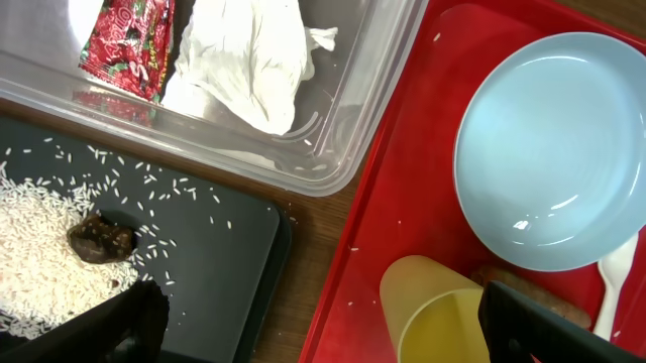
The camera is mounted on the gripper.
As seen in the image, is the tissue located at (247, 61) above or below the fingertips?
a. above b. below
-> a. above
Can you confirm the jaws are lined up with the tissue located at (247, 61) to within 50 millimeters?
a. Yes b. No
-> b. No
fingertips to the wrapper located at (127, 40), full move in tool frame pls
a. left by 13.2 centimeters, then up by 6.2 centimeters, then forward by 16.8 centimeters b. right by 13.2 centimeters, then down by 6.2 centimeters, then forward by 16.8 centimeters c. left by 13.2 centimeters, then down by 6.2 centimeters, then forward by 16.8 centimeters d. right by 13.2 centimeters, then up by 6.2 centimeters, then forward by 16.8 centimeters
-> a. left by 13.2 centimeters, then up by 6.2 centimeters, then forward by 16.8 centimeters
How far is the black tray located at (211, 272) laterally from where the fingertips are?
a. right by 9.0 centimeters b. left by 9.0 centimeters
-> b. left by 9.0 centimeters
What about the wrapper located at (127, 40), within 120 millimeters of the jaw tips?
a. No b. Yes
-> a. No
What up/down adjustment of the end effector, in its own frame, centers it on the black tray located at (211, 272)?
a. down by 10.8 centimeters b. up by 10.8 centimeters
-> a. down by 10.8 centimeters
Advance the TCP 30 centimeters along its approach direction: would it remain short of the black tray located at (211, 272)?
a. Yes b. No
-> b. No
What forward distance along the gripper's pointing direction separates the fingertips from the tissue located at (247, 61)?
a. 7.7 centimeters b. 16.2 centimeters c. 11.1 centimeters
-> b. 16.2 centimeters
